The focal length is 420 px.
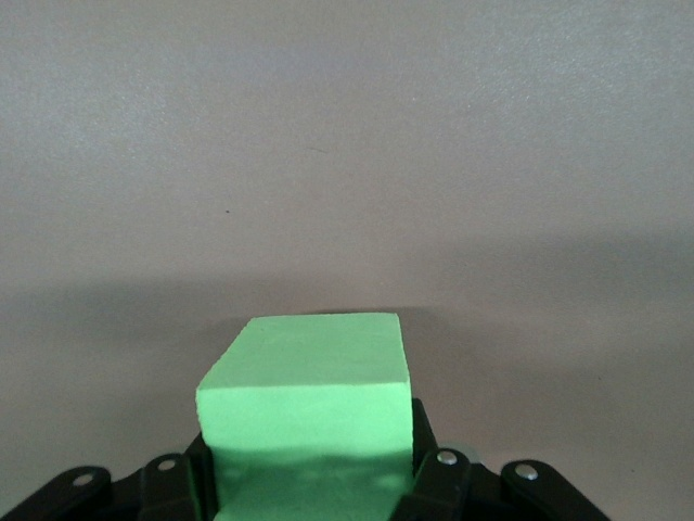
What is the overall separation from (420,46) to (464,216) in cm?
7.6

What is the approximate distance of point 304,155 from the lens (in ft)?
0.609

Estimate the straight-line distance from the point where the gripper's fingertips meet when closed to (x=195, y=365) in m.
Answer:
0.077

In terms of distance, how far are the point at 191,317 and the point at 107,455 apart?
90 millimetres

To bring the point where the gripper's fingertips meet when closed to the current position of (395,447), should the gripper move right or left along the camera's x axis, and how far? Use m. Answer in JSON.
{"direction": "right", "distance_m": 0.023}

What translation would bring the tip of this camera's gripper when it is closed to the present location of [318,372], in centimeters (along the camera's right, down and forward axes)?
(0.2, -2.9, -4.6)

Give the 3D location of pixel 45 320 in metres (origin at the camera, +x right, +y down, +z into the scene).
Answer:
(-0.150, 0.029, 0.204)

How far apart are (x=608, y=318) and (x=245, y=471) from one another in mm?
171

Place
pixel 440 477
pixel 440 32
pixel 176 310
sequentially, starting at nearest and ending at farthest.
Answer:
pixel 440 477
pixel 440 32
pixel 176 310

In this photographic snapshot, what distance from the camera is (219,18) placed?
0.177 m

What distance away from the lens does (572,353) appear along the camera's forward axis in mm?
197

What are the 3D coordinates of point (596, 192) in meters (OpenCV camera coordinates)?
(0.110, -0.031, 0.185)

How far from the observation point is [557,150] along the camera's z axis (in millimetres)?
182

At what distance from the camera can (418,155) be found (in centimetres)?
18.5

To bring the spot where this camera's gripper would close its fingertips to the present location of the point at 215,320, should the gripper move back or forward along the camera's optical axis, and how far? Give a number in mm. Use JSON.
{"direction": "forward", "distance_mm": 36}

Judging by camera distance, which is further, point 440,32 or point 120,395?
point 120,395

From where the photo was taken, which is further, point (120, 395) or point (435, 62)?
point (120, 395)

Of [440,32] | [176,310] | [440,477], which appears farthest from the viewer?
[176,310]

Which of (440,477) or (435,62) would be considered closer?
(440,477)

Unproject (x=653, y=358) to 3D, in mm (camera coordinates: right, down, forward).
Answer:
(141, 45, 193)

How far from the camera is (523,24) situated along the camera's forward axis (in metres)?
0.174

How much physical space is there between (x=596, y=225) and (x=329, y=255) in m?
0.121

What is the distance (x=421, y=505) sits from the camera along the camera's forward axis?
87mm

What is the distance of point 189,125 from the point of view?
18.5 cm

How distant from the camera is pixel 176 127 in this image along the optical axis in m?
0.186

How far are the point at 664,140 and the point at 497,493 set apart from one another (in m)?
0.166

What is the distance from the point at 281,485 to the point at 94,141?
168mm
